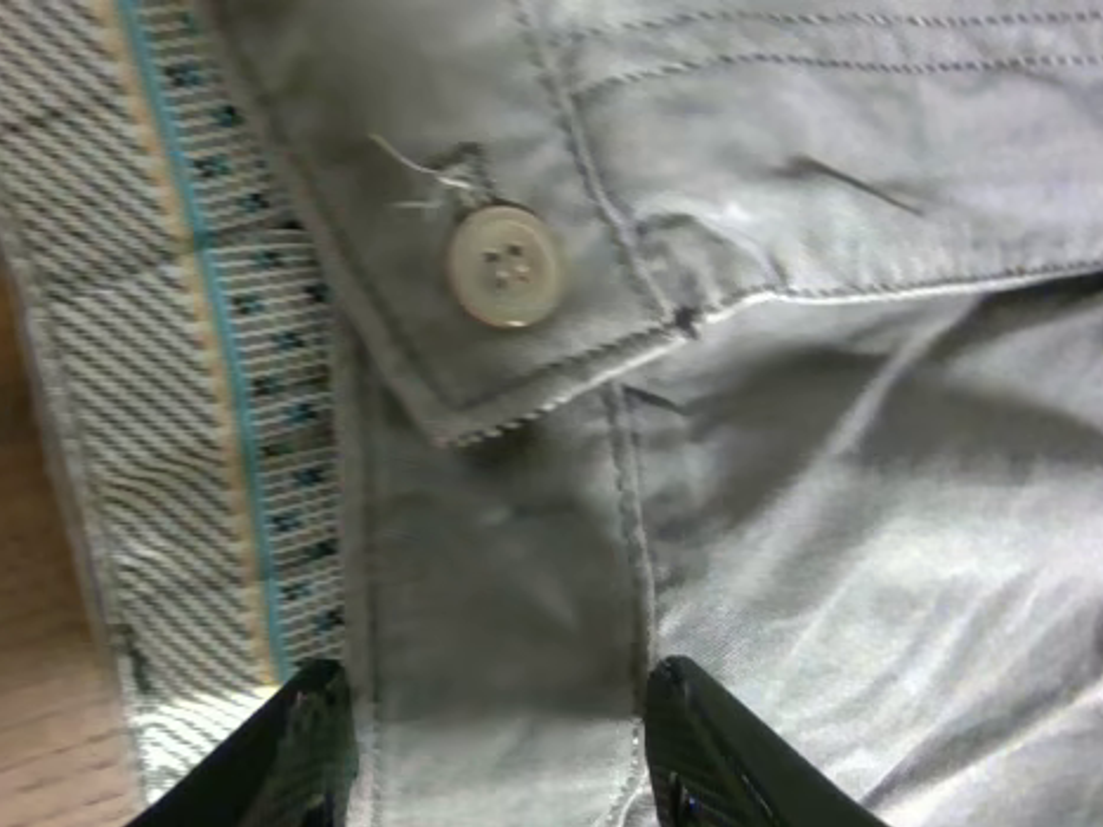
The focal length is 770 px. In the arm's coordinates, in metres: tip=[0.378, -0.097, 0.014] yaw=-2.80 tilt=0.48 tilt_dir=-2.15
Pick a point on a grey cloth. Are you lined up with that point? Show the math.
Grey cloth: at (851, 469)
Going straight down, the gripper lands at: (467, 660)
Error right in the picture ≈ 0.063 m
Error up in the picture ≈ 0.023 m
Picture right, in the arm's axes = (cos(yaw), sin(yaw)) = (cos(-2.80), sin(-2.80)) = (-0.942, -0.335)
Picture up, in the arm's axes = (-sin(yaw), cos(yaw)) = (0.335, -0.942)
Move = error right · picture right + error up · picture up = 0.063 · (-0.942, -0.335) + 0.023 · (0.335, -0.942) = (-0.052, -0.043) m
Goal = tip + move = (0.378, -0.097) + (-0.052, -0.043) = (0.326, -0.140) m
Distance to move = √((-0.052)² + (-0.043)²) = 0.067 m
Lined up (within 0.02 m)? 0.067 ≥ 0.02, so no
